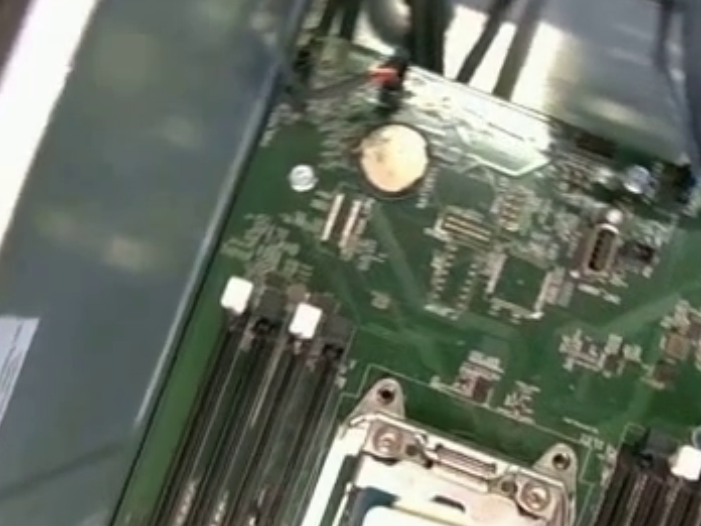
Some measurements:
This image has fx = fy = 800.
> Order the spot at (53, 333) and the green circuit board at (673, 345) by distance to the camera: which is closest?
the spot at (53, 333)
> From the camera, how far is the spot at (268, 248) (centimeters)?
roughly 24.2 cm
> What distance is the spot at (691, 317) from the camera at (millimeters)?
roughly 238 mm
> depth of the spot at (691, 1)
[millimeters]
roughly 182 mm
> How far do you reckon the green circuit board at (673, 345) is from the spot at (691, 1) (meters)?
roughly 0.101 m
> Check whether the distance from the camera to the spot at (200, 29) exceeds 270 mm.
no
